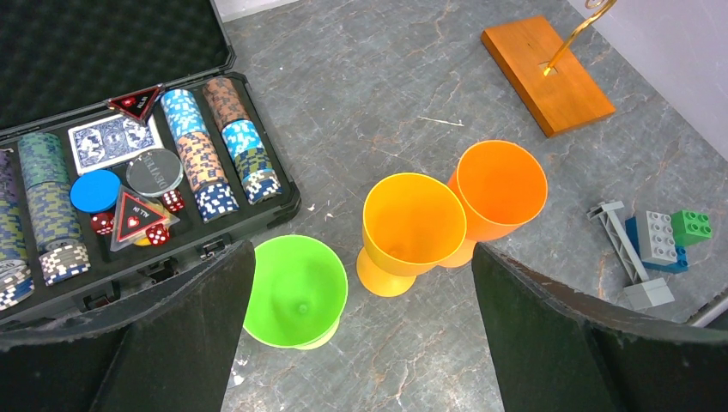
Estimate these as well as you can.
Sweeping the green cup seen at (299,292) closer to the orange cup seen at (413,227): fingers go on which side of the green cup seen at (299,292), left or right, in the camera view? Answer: left
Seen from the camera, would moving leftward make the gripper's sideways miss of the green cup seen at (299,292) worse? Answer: no
